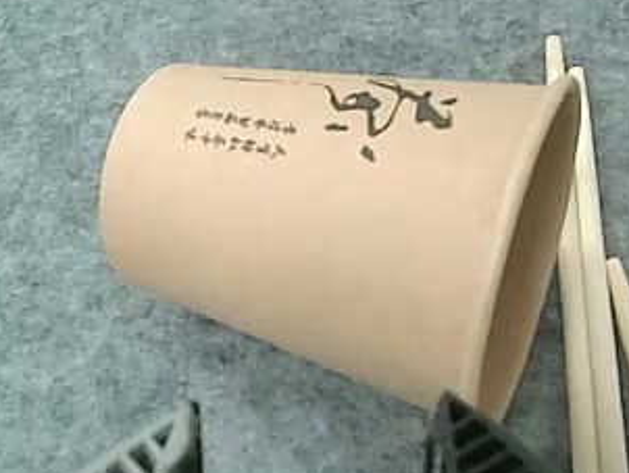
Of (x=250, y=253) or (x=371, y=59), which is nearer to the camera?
(x=250, y=253)

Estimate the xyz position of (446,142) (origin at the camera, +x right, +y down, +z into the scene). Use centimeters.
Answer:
(2.1, -1.5, 15.4)

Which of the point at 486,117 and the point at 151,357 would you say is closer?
the point at 486,117

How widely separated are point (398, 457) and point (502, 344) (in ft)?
0.110

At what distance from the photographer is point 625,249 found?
23.1cm

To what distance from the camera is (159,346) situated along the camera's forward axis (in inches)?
8.73

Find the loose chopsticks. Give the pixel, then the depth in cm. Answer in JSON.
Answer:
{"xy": [594, 311], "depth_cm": 21.5}

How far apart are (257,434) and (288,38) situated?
0.122 m

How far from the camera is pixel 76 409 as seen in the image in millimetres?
215

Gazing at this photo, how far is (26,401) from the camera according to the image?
21.7 centimetres

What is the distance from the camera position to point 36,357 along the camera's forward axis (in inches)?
8.79

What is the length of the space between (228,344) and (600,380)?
8.4cm

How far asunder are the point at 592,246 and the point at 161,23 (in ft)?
0.458

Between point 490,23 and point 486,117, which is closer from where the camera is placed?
point 486,117

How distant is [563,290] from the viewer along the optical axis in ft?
0.724

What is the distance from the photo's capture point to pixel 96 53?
27.5 cm

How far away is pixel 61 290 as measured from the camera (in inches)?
9.18

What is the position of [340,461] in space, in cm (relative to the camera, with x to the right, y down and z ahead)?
(0.6, 4.9, 20.3)
